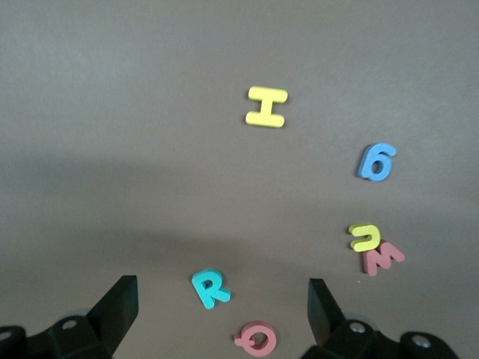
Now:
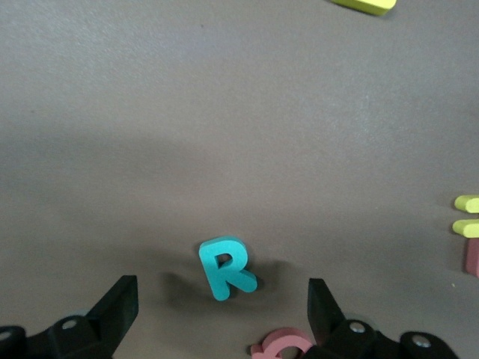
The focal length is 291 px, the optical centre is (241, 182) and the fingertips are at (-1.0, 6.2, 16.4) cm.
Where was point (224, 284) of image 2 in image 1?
[210, 298]
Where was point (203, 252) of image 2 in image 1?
[194, 280]
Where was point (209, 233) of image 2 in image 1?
[197, 267]
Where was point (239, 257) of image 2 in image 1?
[216, 281]
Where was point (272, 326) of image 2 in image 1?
[245, 321]
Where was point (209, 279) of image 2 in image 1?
[200, 296]
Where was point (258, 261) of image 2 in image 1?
[229, 281]
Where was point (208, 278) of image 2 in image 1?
[199, 296]
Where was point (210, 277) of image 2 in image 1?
[201, 295]
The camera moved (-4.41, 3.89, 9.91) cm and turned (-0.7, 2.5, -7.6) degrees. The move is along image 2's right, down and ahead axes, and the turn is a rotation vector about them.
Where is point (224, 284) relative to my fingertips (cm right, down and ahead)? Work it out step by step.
Same point in image 1: (210, 298)
Lens distortion: small
Without the rotation = (210, 298) rotated by (0.7, -2.5, 7.6) degrees = (182, 289)
Shift in x = 182 - 224 = -42 px
Pixels from centre = 182 - 241 = -59 px
Depth = (focal length * move right - pixels from centre * move ahead) / shift = (291 * (-4.41) - (-59) * 9.91) / (-42) = (-1283.31 - (-584.69)) / (-42) = -698.62 / (-42) = 16.6 cm
Right of the camera = (x - centre x) * depth / focal length = (224 - 241) * 16.6 / 291 = -1.0 cm
Down from the camera = (y - centre y) * depth / focal length = (284 - 182) * 16.6 / 291 = 5.8 cm
From the fingertips = (right, down, depth) - fingertips = (-1.0, 5.8, 16.6) - (-1.0, 6.2, 16.4) = (0.0, -0.4, 0.2) cm
Between the fingers? yes
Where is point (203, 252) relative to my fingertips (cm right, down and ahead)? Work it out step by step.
Same point in image 1: (194, 280)
Lens distortion: small
Without the rotation = (194, 280) rotated by (0.7, -2.5, 7.6) degrees = (169, 269)
Shift in x = 169 - 203 = -34 px
Pixels from centre = 169 - 241 = -72 px
Depth = (focal length * move right - pixels from centre * move ahead) / shift = (291 * (-4.41) - (-72) * 9.91) / (-34) = (-1283.31 - (-713.52)) / (-34) = -569.79 / (-34) = 16.8 cm
Right of the camera = (x - centre x) * depth / focal length = (203 - 241) * 16.8 / 291 = -2.2 cm
Down from the camera = (y - centre y) * depth / focal length = (252 - 182) * 16.8 / 291 = 4.0 cm
From the fingertips = (right, down, depth) - fingertips = (-2.2, 4.0, 16.8) - (-1.0, 6.2, 16.4) = (-1.2, -2.2, 0.4) cm
Between the fingers? no
